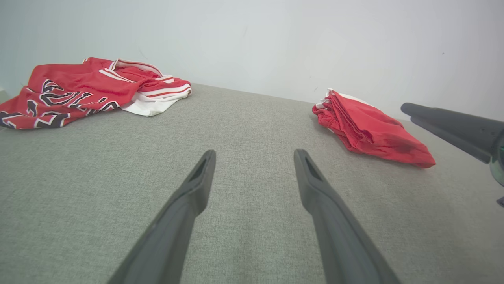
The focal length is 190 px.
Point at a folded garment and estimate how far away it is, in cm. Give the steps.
Location: (370, 128)
Edge pixels: (318, 103), (428, 167)
Size in the image = sqrt((428 - 318)^2 + (167 - 103)^2) = 127 px
Actual size: about 21.5 cm
Depth = focal length * actual size / size in the image = 190 * 21.5 / 127 = 32.2 cm
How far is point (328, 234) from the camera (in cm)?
6.6
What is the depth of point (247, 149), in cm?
28.0
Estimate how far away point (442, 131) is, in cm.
17.3
